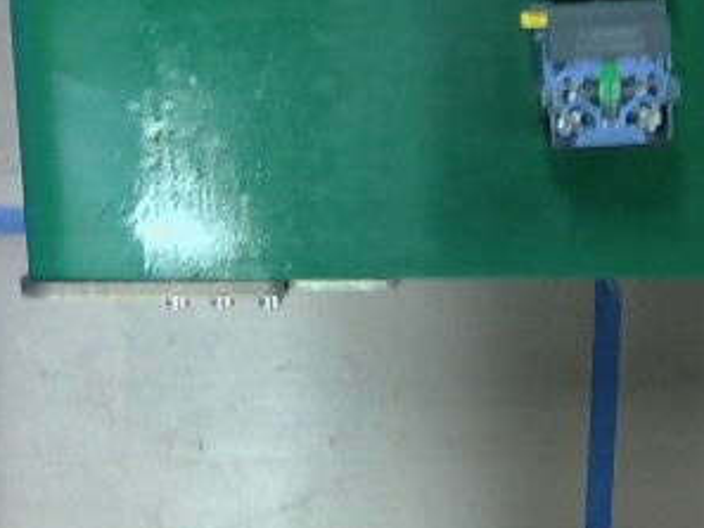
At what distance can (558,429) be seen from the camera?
40.9 cm

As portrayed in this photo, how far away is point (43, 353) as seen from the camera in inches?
16.51

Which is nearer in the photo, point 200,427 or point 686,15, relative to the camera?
point 686,15

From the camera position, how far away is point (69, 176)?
13.20 inches

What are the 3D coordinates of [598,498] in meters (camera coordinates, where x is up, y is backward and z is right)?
(-0.089, -0.413, 0.094)

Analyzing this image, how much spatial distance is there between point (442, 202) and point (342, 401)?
0.12 meters

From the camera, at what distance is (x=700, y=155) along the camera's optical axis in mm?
320

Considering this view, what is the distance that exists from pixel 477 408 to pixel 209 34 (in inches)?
6.79

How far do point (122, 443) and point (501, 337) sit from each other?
0.15 m

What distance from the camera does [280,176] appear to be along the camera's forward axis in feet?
1.08

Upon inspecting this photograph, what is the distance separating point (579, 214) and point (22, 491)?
0.790ft

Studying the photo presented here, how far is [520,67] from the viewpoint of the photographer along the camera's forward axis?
12.60 inches

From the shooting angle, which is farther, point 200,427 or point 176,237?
point 200,427

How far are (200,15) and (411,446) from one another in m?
0.18

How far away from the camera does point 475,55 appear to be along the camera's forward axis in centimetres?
32.1

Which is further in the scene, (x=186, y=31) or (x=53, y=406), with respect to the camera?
(x=53, y=406)

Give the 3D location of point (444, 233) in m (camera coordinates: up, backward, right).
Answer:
(0.009, -0.329, 0.028)

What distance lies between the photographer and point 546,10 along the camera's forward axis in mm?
302

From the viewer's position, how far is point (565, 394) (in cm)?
40.7

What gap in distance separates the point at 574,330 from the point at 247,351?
0.399 feet

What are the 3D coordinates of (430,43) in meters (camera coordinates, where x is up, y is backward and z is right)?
(0.065, -0.321, 0.023)

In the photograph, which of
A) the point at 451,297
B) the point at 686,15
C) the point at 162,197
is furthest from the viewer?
the point at 451,297

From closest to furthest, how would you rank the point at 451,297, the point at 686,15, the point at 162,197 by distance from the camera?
the point at 686,15 < the point at 162,197 < the point at 451,297
